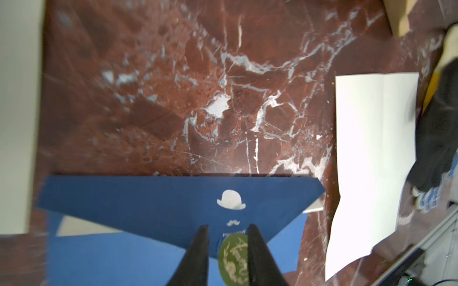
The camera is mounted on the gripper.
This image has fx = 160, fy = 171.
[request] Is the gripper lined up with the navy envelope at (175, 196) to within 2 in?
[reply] yes
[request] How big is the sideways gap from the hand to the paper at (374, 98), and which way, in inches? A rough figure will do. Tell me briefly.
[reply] Should be 7 in right.
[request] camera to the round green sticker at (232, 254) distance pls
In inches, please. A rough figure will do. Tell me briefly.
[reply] Looks like 4 in.
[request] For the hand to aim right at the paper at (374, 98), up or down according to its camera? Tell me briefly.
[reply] Up, in the image.
